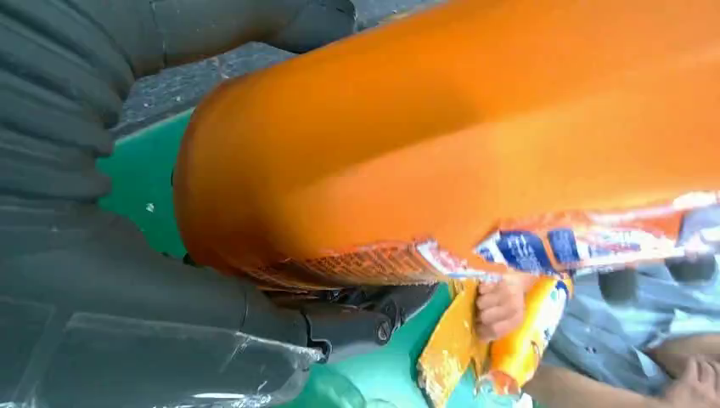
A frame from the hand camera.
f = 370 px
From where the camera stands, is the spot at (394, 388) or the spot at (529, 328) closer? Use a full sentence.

Between the spot at (394, 388) and the spot at (529, 328), the one that comes first in depth is the spot at (394, 388).

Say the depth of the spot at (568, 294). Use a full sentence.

The spot at (568, 294) appears at a camera distance of 682 mm.

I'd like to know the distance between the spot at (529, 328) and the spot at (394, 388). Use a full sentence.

The actual distance between the spot at (529, 328) and the spot at (394, 388) is close to 290 mm.

